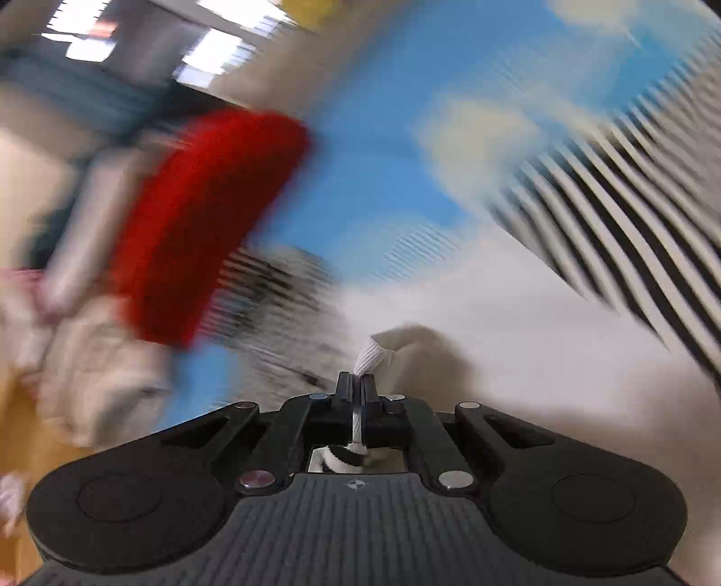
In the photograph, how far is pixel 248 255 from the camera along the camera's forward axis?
1.483 feet

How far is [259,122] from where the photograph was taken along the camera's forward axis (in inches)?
22.21

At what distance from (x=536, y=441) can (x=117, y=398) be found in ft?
3.068

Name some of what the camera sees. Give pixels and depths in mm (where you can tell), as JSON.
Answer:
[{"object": "white ribbed cuff", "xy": [370, 355]}, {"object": "red blanket", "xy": [203, 225], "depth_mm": 600}]

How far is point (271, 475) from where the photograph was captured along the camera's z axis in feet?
0.191

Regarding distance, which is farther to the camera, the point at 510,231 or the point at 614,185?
the point at 510,231

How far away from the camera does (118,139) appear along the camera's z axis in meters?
0.592

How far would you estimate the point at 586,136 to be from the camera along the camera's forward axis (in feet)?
0.628

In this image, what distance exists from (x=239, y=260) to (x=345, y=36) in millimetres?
930

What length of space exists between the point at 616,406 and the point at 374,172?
0.369 meters

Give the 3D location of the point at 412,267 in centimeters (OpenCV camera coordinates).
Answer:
(4.8, -3.0, 28.7)

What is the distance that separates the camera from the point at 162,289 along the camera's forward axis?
0.628 meters

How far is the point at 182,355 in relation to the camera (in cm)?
78.1

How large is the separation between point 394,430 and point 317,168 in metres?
0.547

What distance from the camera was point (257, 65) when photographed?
87.8 cm

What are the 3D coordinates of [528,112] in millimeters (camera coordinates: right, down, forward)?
(158, -175, 244)

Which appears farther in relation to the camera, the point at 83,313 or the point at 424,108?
the point at 83,313

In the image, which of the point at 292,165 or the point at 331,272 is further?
the point at 292,165
